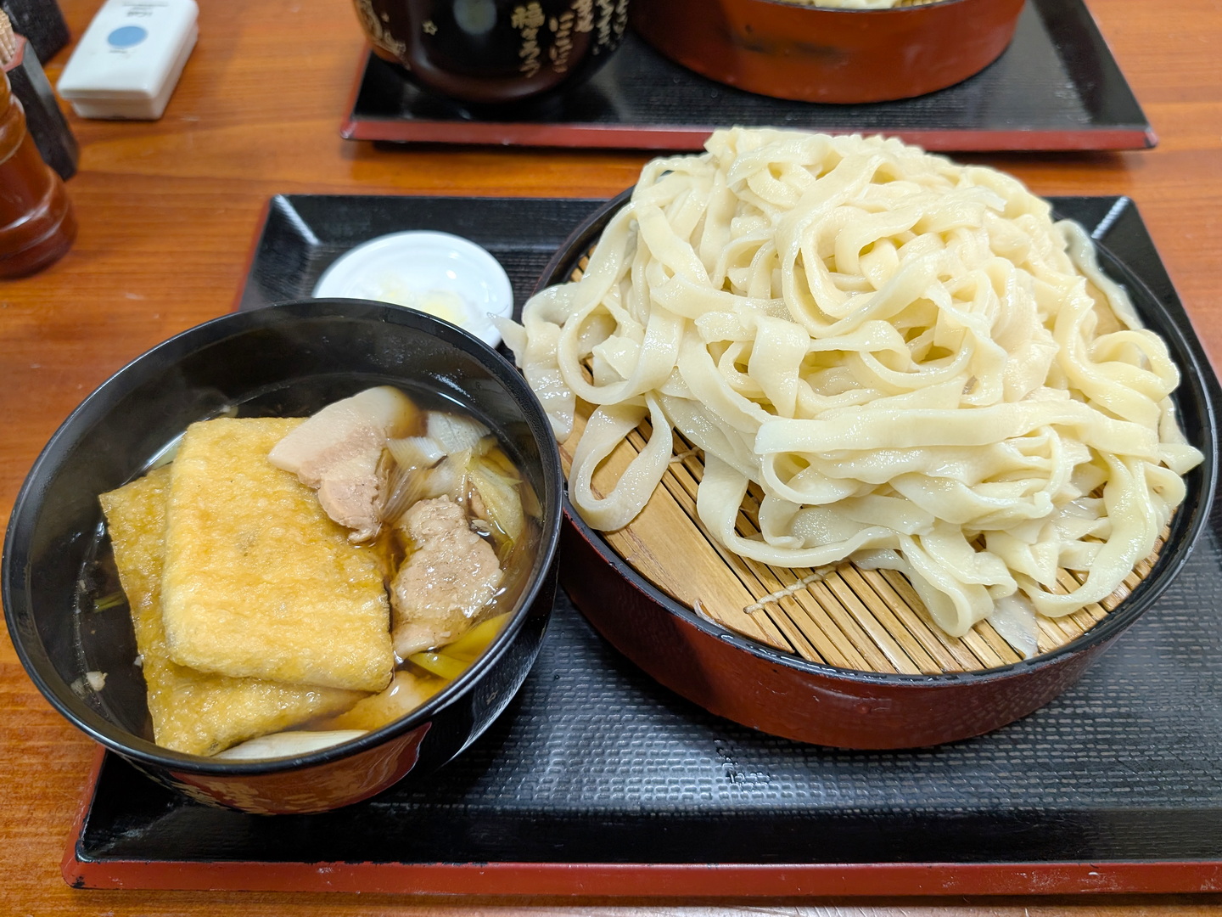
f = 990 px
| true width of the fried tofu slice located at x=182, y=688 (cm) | 7.2 |
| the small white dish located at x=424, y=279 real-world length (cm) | 7.4 |
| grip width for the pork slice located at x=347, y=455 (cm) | 3.9 |
